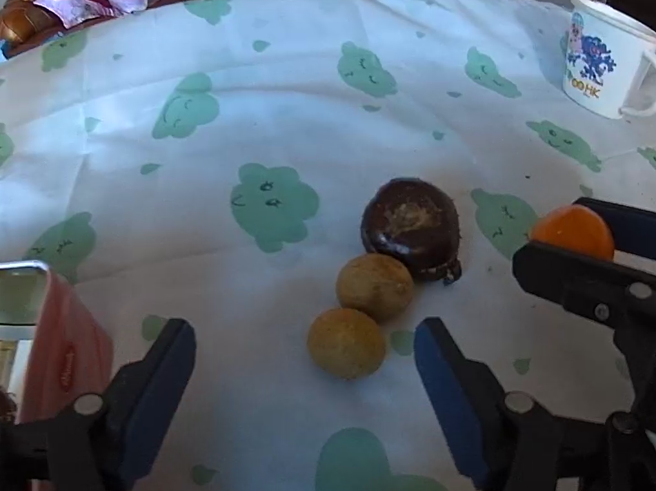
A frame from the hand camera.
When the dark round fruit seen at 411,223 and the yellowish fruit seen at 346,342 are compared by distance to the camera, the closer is the yellowish fruit.
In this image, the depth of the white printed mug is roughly 23.7 cm.
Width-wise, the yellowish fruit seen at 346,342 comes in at 2.6 cm.
